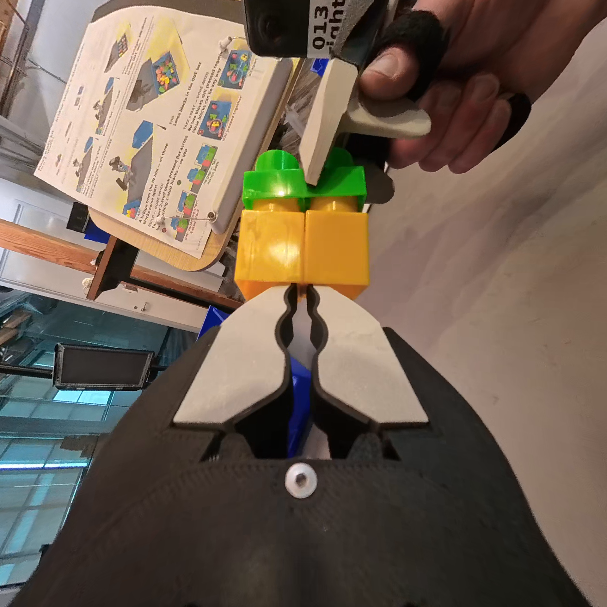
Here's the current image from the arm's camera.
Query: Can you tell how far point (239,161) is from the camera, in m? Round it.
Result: 0.29
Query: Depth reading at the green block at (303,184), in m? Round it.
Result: 0.13
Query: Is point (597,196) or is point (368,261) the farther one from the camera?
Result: point (597,196)
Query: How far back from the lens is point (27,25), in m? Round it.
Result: 2.76
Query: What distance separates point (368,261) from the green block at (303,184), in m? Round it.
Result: 0.05
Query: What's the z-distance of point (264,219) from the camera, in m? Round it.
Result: 0.13
